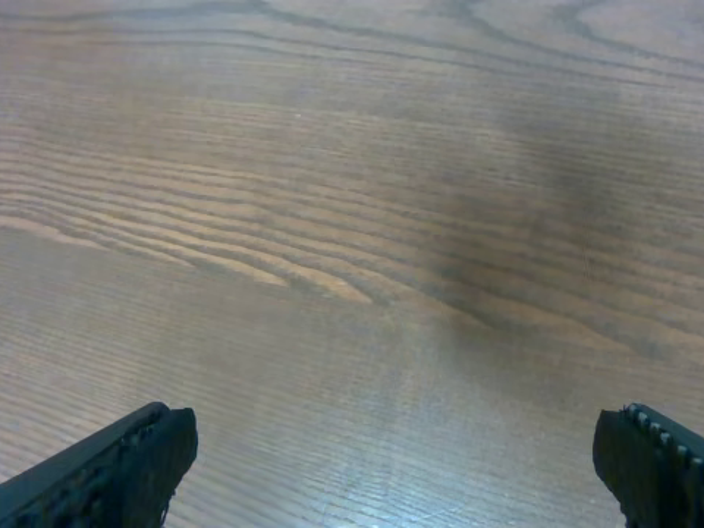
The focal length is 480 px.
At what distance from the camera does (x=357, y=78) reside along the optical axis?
37.9 centimetres

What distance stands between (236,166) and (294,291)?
11.7cm

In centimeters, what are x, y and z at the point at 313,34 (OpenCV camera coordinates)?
(-3.2, -19.4, 40.7)

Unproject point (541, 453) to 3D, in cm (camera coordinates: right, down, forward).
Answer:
(10.7, 10.7, 25.7)

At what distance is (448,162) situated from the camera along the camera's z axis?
0.334 m

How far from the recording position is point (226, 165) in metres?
0.382

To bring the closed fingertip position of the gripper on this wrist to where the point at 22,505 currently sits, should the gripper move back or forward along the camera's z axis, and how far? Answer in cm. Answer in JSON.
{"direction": "back", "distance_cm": 3.1}

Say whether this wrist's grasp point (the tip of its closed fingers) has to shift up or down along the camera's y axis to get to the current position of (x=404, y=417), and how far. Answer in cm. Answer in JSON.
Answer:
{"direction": "down", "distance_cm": 5.8}

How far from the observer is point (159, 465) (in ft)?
0.326

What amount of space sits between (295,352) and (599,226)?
21.2 cm

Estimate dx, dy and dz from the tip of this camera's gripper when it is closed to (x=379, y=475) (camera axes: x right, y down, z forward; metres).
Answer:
(0.008, 0.090, 0.182)

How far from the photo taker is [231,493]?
0.296 meters

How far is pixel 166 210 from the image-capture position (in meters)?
0.381

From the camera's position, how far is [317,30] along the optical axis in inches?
16.03

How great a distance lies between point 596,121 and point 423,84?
129 mm

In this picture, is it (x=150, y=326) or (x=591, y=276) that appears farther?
(x=150, y=326)

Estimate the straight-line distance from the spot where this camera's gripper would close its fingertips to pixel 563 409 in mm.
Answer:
207

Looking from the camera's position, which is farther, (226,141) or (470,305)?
(226,141)

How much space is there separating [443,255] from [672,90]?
198 mm

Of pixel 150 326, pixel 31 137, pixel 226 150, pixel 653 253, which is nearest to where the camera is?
pixel 653 253

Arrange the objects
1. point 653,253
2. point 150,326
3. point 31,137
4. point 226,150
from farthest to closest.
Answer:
point 31,137
point 226,150
point 150,326
point 653,253

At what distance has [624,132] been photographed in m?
0.307

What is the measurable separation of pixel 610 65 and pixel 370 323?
0.253 m

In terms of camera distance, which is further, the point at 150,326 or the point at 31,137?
the point at 31,137

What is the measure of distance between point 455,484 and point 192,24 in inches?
17.26

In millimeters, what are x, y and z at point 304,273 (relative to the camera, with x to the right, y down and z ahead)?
(-32, 7, 333)

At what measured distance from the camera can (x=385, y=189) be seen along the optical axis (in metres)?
0.338
